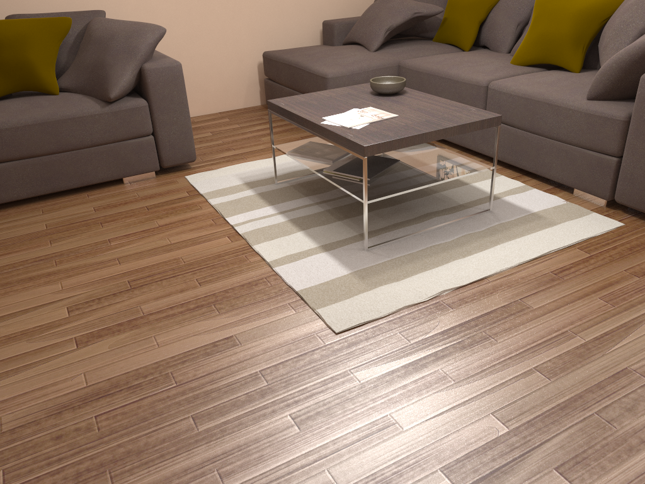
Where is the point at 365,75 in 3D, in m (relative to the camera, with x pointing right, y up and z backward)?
(0.33, 1.30, -4.36)

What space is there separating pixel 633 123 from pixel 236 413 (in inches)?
96.0

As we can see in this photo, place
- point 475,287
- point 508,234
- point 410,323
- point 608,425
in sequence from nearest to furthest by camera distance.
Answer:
point 608,425, point 410,323, point 475,287, point 508,234

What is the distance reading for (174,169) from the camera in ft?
13.3

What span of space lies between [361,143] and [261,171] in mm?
1446

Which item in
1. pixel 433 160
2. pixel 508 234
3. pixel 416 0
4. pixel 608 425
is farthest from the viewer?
pixel 416 0

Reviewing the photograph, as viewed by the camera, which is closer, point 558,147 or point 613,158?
point 613,158

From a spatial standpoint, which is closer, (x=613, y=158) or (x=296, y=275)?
(x=296, y=275)

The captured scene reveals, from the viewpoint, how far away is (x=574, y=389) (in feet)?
6.29

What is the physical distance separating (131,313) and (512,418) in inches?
63.2

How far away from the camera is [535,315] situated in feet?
7.55

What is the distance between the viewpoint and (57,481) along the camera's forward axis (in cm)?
168

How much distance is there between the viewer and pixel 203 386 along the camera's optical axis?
201cm

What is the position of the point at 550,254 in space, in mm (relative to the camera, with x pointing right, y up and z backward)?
(1117, -63, -2733)

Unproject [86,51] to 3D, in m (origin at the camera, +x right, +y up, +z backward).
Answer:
(-1.58, 1.28, -3.75)

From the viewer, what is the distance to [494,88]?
3.64 metres

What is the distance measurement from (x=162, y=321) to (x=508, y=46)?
141 inches

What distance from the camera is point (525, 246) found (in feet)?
9.20

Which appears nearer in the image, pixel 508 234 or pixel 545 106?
pixel 508 234

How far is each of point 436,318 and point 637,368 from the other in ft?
2.43

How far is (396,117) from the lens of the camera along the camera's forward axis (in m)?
2.98

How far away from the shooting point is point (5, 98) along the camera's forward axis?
382cm

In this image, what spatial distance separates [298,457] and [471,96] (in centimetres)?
291
